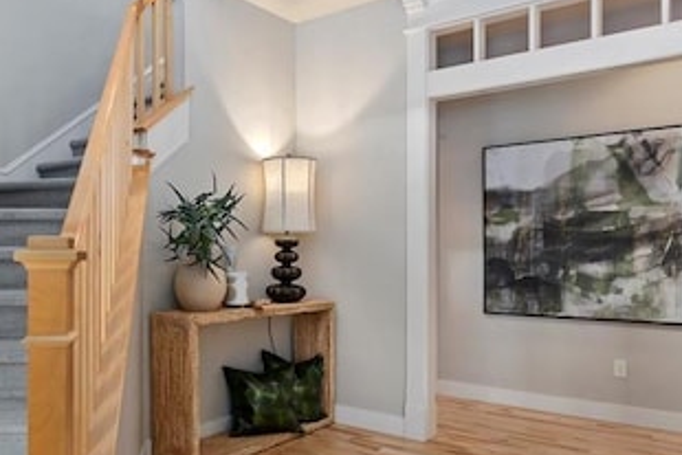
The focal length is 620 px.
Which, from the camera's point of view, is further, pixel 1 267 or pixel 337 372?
pixel 337 372

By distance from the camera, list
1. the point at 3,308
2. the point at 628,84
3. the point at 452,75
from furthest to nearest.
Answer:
1. the point at 628,84
2. the point at 452,75
3. the point at 3,308

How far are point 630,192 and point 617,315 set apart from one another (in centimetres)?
77

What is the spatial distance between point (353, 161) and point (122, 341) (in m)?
2.08

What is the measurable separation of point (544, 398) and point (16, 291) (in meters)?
3.46

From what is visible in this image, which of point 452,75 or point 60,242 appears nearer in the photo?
point 60,242

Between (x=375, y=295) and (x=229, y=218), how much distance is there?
3.44 feet

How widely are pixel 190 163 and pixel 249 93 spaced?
660 millimetres

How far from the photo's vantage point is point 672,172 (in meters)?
4.07

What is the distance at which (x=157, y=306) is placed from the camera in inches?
124

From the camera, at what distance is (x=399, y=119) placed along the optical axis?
3720 mm

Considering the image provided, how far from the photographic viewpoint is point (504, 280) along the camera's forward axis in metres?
4.58

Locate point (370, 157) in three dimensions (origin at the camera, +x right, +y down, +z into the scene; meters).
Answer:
(0.15, -0.42, 3.81)

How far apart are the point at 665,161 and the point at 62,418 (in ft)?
12.6

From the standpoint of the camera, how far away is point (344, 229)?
389cm

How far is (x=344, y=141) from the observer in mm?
3906

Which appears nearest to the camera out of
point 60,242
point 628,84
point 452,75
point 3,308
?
point 60,242

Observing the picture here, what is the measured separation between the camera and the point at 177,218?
122 inches

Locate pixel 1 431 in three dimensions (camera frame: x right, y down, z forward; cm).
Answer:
(-108, 65, 181)

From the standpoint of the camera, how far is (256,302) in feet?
11.4

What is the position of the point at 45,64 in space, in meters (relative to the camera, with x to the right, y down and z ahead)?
(-2.02, -1.11, 4.00)

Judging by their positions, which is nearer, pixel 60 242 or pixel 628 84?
pixel 60 242

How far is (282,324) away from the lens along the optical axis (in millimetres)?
3903
